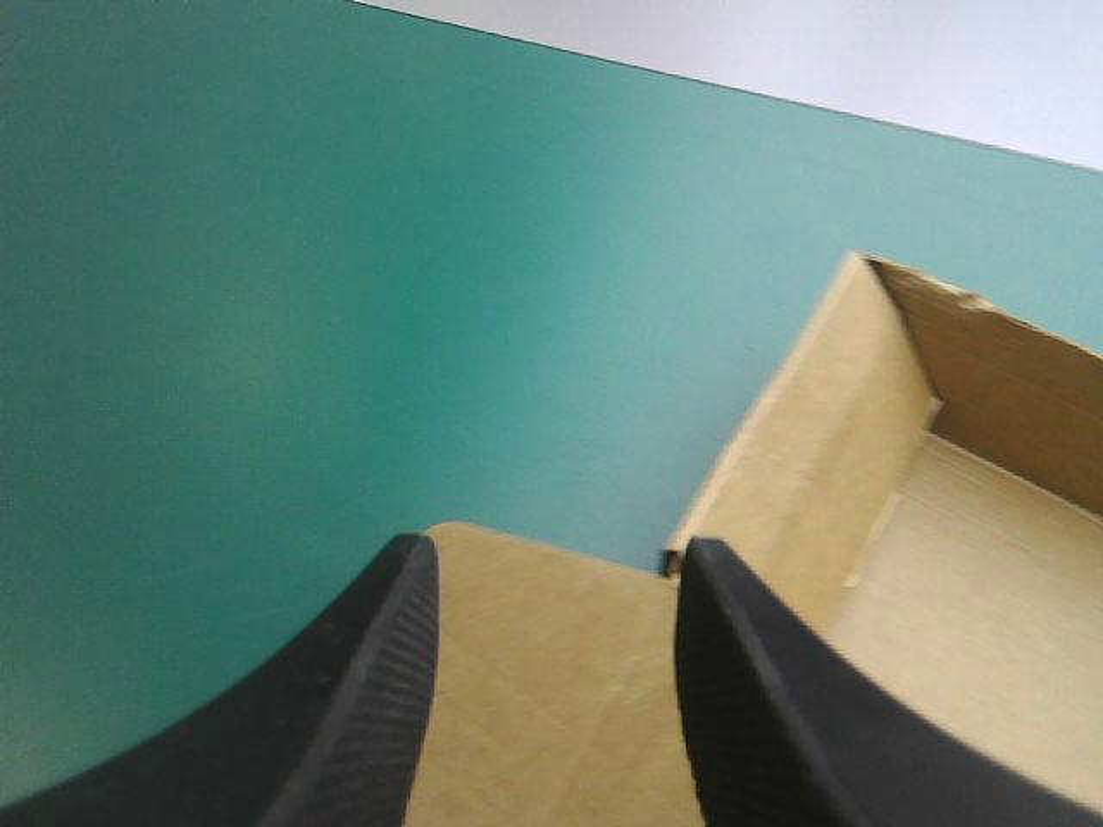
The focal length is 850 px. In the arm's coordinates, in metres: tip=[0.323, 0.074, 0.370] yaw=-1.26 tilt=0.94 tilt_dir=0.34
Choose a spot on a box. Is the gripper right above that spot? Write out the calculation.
Box: pixel (909, 481)
Going straight down, the gripper lands at: (567, 817)
Offset right in the picture: about 0.174 m
Offset up in the picture: about 0.155 m
Picture right, in the arm's axes = (cos(yaw), sin(yaw)) = (cos(-1.26), sin(-1.26)) = (0.306, -0.952)
Picture up, in the arm's axes = (-sin(yaw), cos(yaw)) = (0.952, 0.306)
Move = offset right * picture right + offset up * picture up = 0.174 * (0.306, -0.952) + 0.155 * (0.952, 0.306) = (0.201, -0.118) m
Target = tip + move = (0.323, 0.074) + (0.201, -0.118) = (0.524, -0.044) m
Distance to move = sqrt(0.201^2 + (-0.118)^2) = 0.233 m
Lined up (within 0.02 m)? 0.233 >= 0.02, so no
